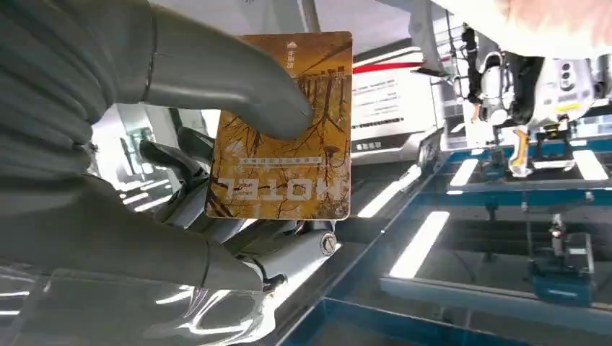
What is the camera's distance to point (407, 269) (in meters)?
2.69

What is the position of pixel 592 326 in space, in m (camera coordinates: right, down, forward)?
(1.615, 0.855, 1.748)

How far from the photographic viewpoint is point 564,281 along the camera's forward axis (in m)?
1.76

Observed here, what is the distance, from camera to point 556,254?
1.85m

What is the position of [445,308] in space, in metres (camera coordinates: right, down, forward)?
(0.991, 0.951, 2.206)

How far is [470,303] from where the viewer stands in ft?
6.98

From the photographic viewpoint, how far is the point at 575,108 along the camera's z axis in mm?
1560

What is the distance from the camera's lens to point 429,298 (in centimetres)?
229.4

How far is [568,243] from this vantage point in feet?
5.82

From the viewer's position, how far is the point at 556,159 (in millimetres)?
1646

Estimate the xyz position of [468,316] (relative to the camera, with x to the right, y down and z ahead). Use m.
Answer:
(1.086, 0.946, 2.079)

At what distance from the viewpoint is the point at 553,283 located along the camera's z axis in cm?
178.5
